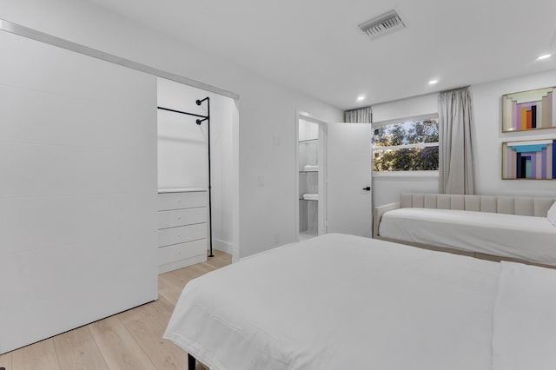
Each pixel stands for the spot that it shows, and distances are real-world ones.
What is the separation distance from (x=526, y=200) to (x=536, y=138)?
0.79 m

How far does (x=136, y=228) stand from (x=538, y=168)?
463 centimetres

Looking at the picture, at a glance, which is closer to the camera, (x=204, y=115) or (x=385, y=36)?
(x=385, y=36)

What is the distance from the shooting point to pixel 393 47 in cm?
247

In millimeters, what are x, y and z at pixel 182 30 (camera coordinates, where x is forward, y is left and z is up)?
(2199, 836, 1356)

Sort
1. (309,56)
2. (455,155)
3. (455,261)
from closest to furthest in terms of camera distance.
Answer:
(455,261), (309,56), (455,155)

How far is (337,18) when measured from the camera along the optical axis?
6.66 ft

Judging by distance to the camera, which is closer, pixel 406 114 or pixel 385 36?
pixel 385 36

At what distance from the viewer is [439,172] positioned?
152 inches

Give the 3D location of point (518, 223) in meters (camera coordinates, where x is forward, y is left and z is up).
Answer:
(2.60, -2.49, -0.40)

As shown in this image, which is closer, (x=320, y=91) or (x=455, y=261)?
(x=455, y=261)

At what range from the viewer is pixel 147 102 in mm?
2170

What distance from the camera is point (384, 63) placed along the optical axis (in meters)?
2.84

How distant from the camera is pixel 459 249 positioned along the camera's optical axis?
9.14 feet

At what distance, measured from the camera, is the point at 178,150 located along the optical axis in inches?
142

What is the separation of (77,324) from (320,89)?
3.70 m

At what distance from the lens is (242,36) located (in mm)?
2297

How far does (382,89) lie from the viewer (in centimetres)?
370

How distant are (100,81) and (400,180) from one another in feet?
13.9

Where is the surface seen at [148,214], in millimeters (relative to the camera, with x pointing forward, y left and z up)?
(2184, 1134, -254)

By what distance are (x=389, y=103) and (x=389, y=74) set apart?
134 centimetres

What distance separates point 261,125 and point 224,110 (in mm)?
916

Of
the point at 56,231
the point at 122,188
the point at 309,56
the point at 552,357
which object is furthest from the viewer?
the point at 309,56
